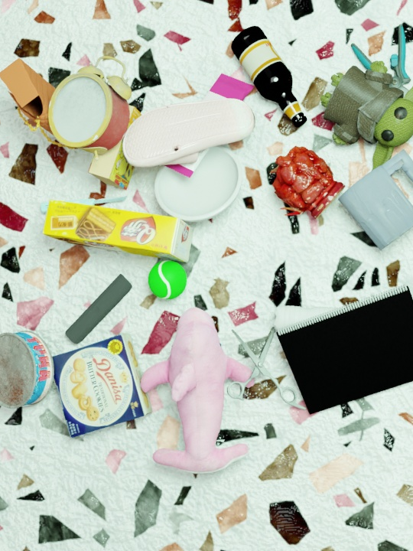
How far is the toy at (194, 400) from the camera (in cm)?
110.5
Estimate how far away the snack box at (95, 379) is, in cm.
119.5
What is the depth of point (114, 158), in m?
1.182
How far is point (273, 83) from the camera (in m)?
1.127
